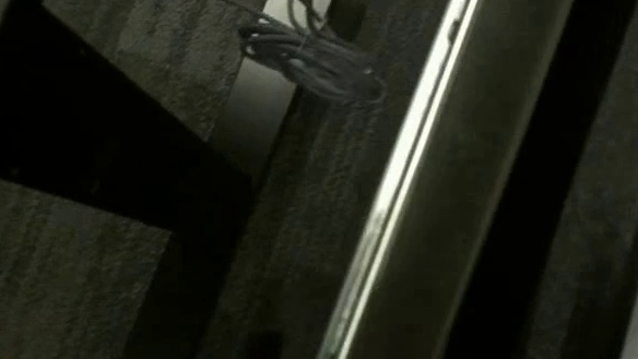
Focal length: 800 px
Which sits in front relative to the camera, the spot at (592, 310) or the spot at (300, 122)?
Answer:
The spot at (592, 310)
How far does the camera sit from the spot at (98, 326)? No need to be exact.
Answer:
About 37in
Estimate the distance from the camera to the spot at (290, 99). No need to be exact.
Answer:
About 35in
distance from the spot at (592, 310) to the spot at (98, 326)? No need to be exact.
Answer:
About 33in
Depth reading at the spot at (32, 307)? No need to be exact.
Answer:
About 37in
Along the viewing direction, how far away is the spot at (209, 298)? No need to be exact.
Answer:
About 35in
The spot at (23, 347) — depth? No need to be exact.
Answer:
About 37in
